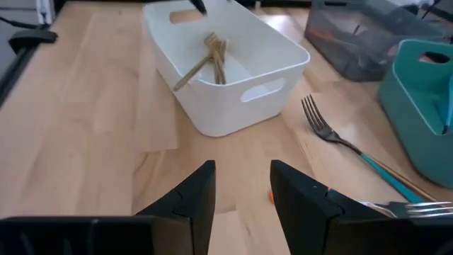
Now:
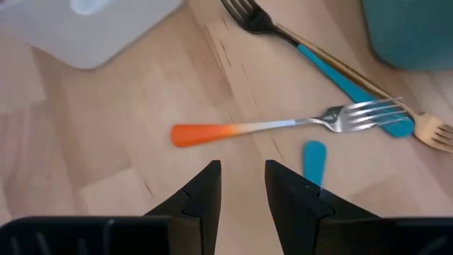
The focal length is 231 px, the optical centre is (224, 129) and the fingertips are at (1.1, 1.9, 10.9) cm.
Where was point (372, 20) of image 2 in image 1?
[413, 150]
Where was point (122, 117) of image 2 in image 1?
[232, 173]
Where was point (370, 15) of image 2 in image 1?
[410, 147]
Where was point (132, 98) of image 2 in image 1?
[240, 162]
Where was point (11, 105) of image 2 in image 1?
[152, 147]
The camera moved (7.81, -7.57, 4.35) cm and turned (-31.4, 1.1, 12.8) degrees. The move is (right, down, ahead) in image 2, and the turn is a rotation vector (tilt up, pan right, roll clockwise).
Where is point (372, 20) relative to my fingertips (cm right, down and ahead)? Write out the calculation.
Match in image 1: (413, 150)
Lens distortion: small
Corrected for the turn = (413, 150) rotated by (31.4, -1.1, -12.8) degrees = (421, -35)
Parallax in y = -35 − 20 = -55 px
Pixels from centre = -35 − 129 = -164 px
Depth = (focal length × move down − pixels from centre × move ahead) / parallax = (231 × (-7.57) − (-164) × 4.35) / (-55) = (-1748.67 − (-713.4)) / (-55) = -1035.27 / (-55) = 18.8 cm
Right of the camera ≈ 12.2 cm
Down from the camera ≈ -9.0 cm
From the fingertips = (right, down, depth) − fingertips = (12.2, -9.0, 18.8) − (1.1, 1.9, 10.9) = (11.1, -10.9, 7.9) cm
Between the fingers? no
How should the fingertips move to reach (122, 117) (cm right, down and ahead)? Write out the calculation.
Match in image 1: (232, 173)
Lens distortion: small
Corrected for the turn = (232, 173) rotated by (31.4, -1.1, -12.8) degrees = (223, 41)
Parallax in x = 223 − 122 = 101 px
Pixels from centre = 223 − 224 = -1 px
Depth = (focal length × move right − pixels from centre × move ahead) / parallax = (231 × 7.81 − (-1) × 4.35) / 101 = (1804.11 − (-4.35)) / 101 = 1808.46 / 101 = 17.9 cm
Right of the camera = (x − centre x) × depth / focal length = (122 − 224) × 17.9 / 231 = -7.9 cm
Down from the camera = (y − centre y) × depth / focal length = (117 − 129) × 17.9 / 231 = -0.9 cm
From the fingertips = (right, down, depth) − fingertips = (-7.9, -0.9, 17.9) − (1.1, 1.9, 10.9) = (-9.0, -2.8, 7.0) cm
Between the fingers? no
